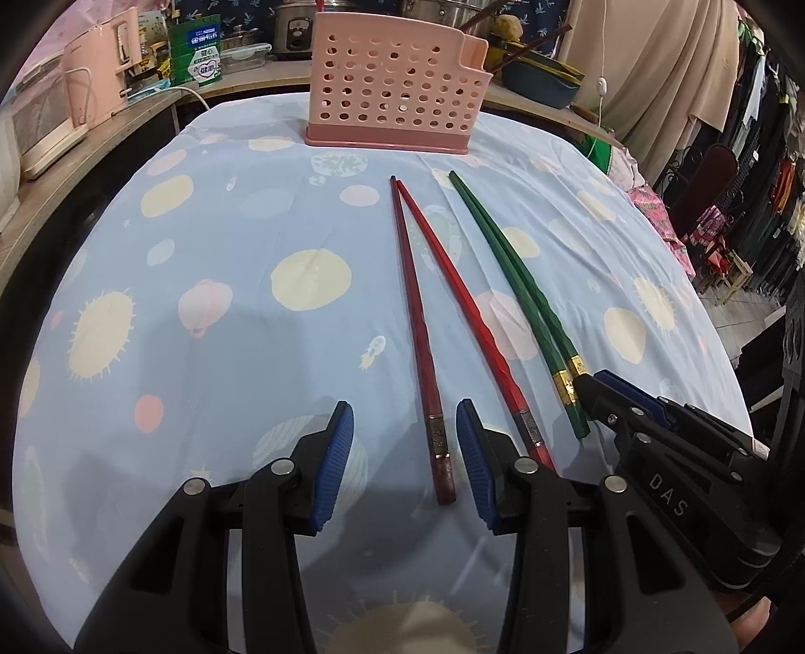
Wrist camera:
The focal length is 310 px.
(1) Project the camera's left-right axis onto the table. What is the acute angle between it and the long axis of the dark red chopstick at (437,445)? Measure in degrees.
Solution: About 81°
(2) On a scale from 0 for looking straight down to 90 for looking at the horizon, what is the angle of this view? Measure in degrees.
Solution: About 35°
